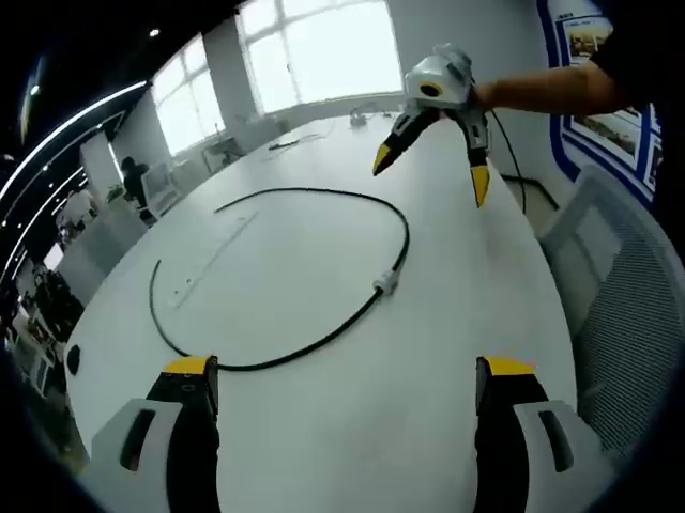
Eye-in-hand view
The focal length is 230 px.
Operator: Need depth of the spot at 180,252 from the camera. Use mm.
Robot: Depth: 443 millimeters.
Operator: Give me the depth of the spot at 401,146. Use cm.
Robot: About 29.2 centimeters from the camera.
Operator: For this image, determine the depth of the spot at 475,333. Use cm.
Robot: The camera is 20.5 centimeters from the spot at 475,333.
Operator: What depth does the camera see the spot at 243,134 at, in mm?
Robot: Its depth is about 2598 millimeters.
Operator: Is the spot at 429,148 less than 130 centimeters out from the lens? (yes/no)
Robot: yes
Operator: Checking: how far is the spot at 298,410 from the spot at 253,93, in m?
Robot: I get 3.192 meters.
